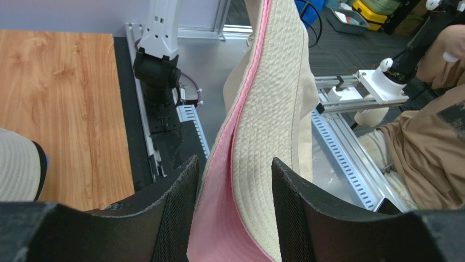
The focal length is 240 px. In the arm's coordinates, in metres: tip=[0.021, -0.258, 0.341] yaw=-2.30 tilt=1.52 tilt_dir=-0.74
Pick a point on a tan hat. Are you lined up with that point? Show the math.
Tan hat: pixel (20, 159)
Spot straight below the gripper: (234, 163)
Gap right in the picture ≈ -0.244 m
Gap up in the picture ≈ 0.081 m
Picture right, in the arm's axes = (cos(yaw), sin(yaw)) = (cos(-2.30), sin(-2.30)) = (-0.666, -0.746)
Picture up, in the arm's axes = (-sin(yaw), cos(yaw)) = (0.746, -0.666)
Move = gap right × picture right + gap up × picture up = -0.244 × (-0.666, -0.746) + 0.081 × (0.746, -0.666) = (0.223, 0.128) m
Goal = tip + move = (0.021, -0.258) + (0.223, 0.128) = (0.244, -0.130) m
Distance to move = √(0.223² + 0.128²) = 0.257 m
Lined up (within 0.02 m)? 0.257 ≥ 0.02, so no
